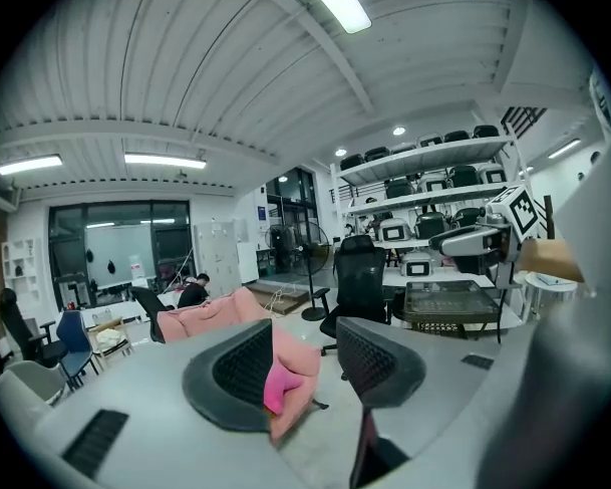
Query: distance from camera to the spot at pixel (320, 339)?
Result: 61 inches.
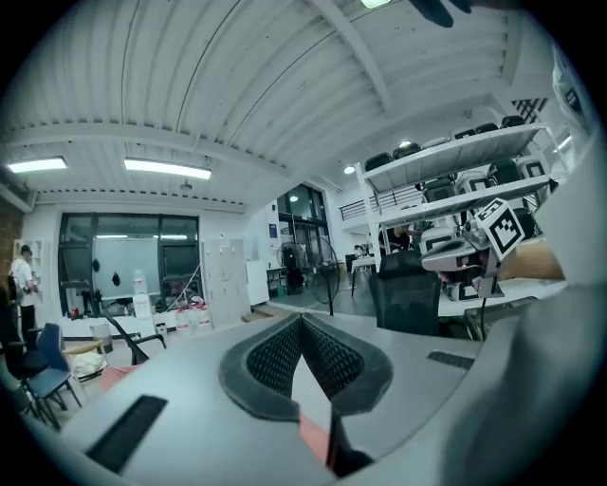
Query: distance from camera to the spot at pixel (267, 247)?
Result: 164 inches.
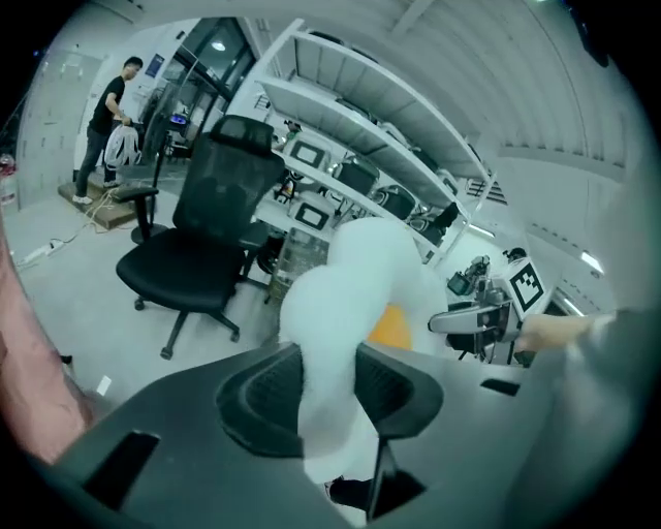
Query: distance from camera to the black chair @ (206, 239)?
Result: 28 inches.
